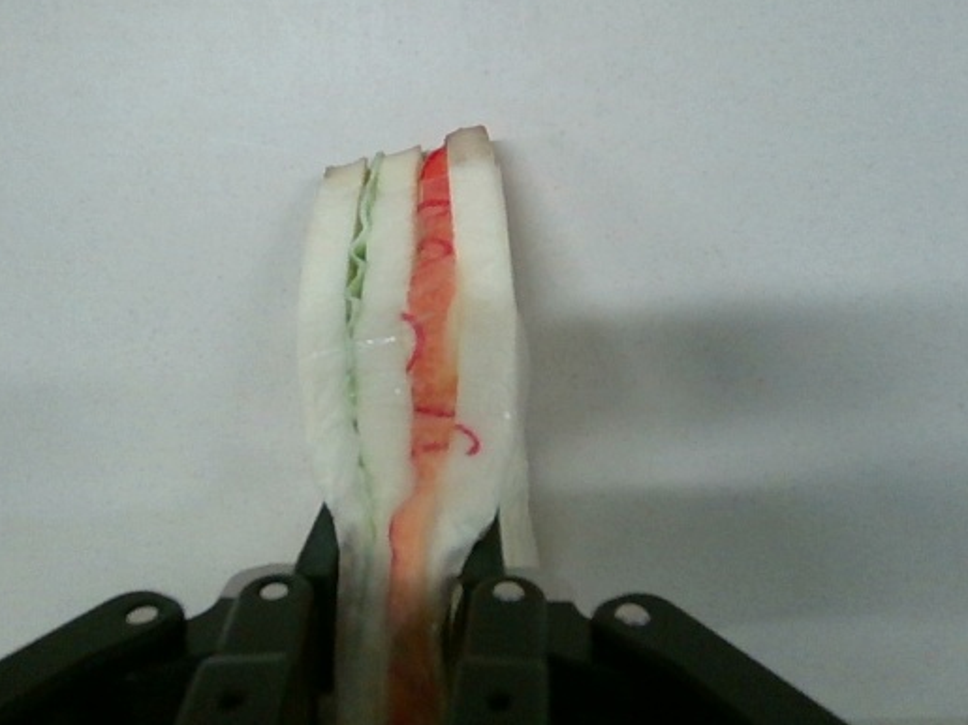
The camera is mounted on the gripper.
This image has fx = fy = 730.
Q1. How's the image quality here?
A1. A bit soft and grainy, with dull lighting

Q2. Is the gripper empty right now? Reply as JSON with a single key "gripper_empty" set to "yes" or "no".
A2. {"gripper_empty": "no"}

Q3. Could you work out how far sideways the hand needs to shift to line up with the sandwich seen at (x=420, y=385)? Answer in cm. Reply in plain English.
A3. Close to 0.2 cm to the right.

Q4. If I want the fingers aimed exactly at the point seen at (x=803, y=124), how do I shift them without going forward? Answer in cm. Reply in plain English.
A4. 10.1 cm to the right and 9.3 cm up in the gripper's frame.

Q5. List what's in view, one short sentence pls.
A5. A layered sandwich, black gripper jaws and a plain pale surface.

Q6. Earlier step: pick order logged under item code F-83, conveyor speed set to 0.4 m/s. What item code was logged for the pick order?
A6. Item code F-83

